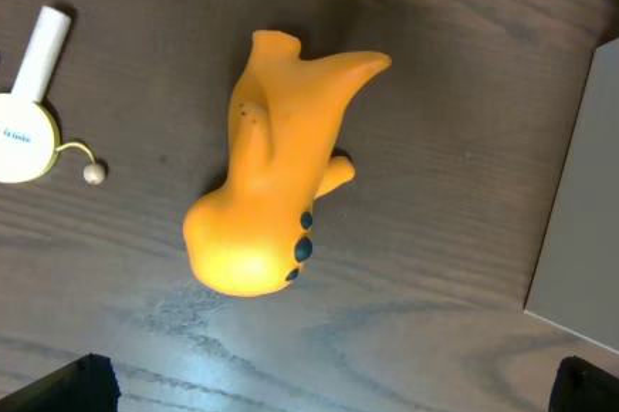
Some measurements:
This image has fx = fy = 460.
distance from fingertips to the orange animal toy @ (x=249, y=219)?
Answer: The orange animal toy @ (x=249, y=219) sits 0.14 m from the gripper's fingertips.
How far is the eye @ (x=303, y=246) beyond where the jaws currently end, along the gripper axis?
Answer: The fingertips would draw level with the eye @ (x=303, y=246) after a forward move of 0.13 m.
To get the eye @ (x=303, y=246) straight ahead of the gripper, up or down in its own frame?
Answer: In the gripper's own frame, pointing straight at the eye @ (x=303, y=246) requires the gripper to move down.
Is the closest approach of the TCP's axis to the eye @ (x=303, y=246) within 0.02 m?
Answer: no
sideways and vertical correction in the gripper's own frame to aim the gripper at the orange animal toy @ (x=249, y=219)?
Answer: The alignment correction needed for the orange animal toy @ (x=249, y=219) in the end effector's frame is 0.04 m to the left and 0.03 m down.
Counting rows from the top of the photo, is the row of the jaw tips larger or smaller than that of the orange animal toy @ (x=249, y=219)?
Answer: The row number is larger for the jaw tips.
